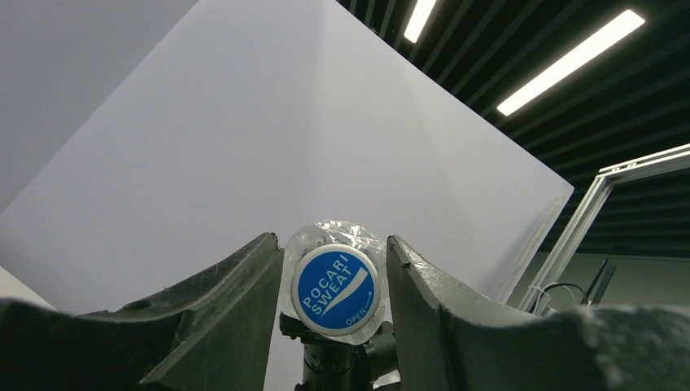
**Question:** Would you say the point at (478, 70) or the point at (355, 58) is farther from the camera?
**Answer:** The point at (478, 70) is the farther one.

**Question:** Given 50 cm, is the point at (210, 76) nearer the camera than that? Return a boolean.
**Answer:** false

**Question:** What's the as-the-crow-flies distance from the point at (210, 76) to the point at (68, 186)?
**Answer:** Just about 39.6 cm.

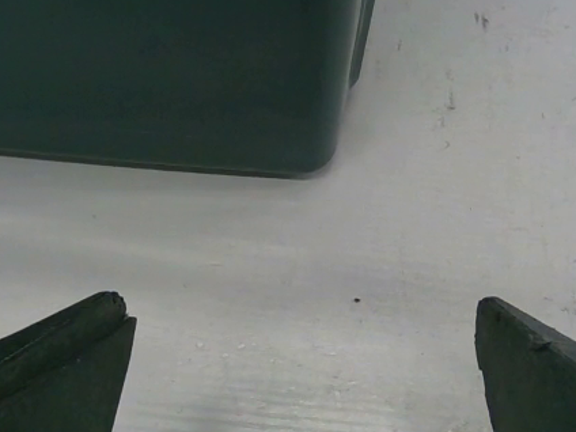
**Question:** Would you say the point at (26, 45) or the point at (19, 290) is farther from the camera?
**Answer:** The point at (19, 290) is the farther one.

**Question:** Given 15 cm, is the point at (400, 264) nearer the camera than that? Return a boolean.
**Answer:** false

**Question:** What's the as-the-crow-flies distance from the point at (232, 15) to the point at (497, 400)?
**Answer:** Just about 12.4 cm.

